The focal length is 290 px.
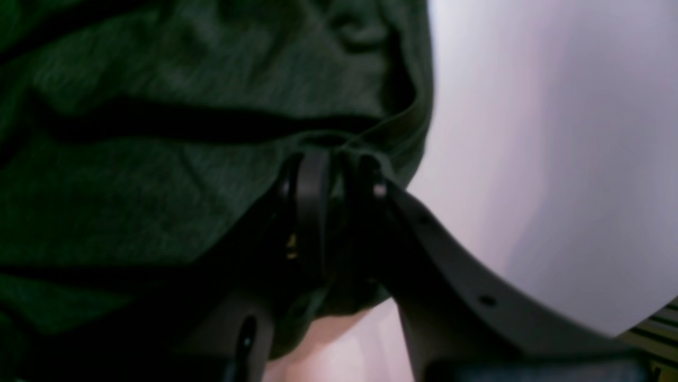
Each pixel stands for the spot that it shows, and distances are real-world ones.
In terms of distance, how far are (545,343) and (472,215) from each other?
0.125 metres

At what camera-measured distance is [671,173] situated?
0.661 ft

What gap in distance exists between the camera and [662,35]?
0.643 feet

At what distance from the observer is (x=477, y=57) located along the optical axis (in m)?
0.160

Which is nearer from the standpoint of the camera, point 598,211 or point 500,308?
point 500,308

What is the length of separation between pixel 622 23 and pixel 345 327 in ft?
0.843

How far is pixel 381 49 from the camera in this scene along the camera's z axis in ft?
0.446

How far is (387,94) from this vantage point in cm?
13.5

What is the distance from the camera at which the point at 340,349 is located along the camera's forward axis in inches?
5.55

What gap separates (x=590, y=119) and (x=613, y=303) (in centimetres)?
12.1

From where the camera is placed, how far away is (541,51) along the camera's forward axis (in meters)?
0.171

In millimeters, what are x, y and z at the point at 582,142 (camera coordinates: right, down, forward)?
(153, -30, 181)

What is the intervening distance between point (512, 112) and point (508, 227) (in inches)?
2.63

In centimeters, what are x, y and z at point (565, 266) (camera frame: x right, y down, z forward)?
(14.0, 4.6, 17.8)

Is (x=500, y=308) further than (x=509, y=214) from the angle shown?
No

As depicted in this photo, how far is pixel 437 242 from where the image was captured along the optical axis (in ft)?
0.226

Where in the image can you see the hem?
(402, 121)
